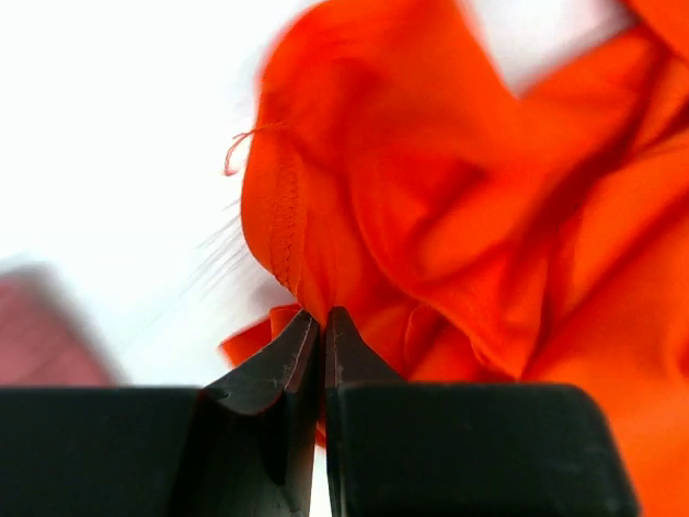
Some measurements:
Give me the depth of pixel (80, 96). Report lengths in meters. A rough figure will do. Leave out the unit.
0.18

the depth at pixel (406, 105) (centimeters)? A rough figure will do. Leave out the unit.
16

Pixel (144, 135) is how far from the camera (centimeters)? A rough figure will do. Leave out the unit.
18

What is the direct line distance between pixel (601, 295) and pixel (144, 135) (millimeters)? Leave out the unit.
197

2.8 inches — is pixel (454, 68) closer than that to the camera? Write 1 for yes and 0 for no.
0

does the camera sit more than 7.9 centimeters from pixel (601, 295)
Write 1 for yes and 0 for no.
1

